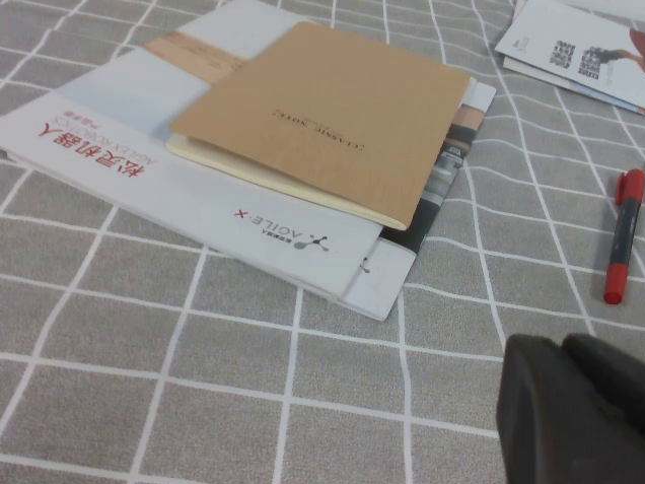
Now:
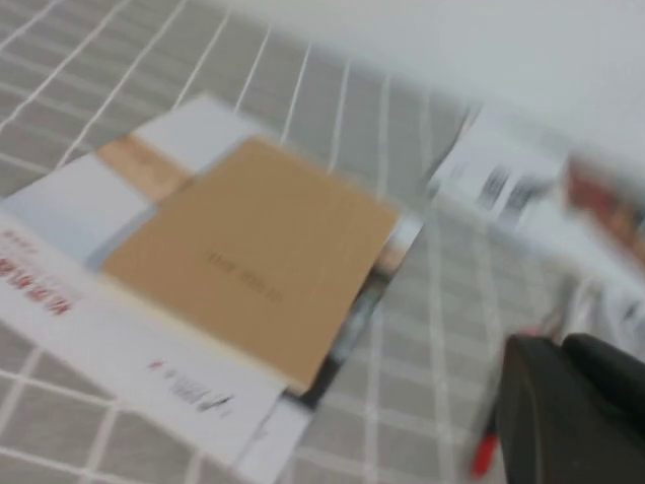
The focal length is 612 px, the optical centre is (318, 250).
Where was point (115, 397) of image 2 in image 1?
[203, 243]
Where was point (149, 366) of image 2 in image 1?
[235, 215]
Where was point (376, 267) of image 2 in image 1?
[456, 125]
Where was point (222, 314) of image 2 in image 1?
[302, 162]
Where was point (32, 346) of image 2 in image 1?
[109, 204]
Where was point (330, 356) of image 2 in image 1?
[424, 202]
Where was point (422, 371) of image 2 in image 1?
[527, 211]
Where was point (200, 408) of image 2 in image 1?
[295, 247]
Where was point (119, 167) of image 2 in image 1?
[170, 57]
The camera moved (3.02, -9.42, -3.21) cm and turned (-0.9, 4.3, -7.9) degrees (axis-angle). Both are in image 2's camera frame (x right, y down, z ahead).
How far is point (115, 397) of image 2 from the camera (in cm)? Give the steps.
In image 1: (203, 243)
Lens distortion: small
With the camera's turn undone = (203, 243) rotated by (0.9, -4.3, 7.9) degrees = (158, 214)
Shift in y = 214 - 397 = -183 px
Pixels from centre = 214 - 250 = -36 px
Depth = (focal length * move down - pixels from centre * move ahead) / shift = (612 * (-9.42) - (-36) * (-3.21)) / (-183) = (-5765.04 - 115.56) / (-183) = -5880.6 / (-183) = 32.1 cm
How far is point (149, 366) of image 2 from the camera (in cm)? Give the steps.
In image 1: (235, 215)
Lens distortion: small
With the camera's turn undone = (235, 215) rotated by (0.9, -4.3, 7.9) degrees = (194, 190)
Shift in y = 190 - 366 = -176 px
Pixels from centre = 190 - 250 = -60 px
Depth = (focal length * move down - pixels from centre * move ahead) / shift = (612 * (-9.42) - (-60) * (-3.21)) / (-176) = (-5765.04 - 192.6) / (-176) = -5957.64 / (-176) = 33.9 cm
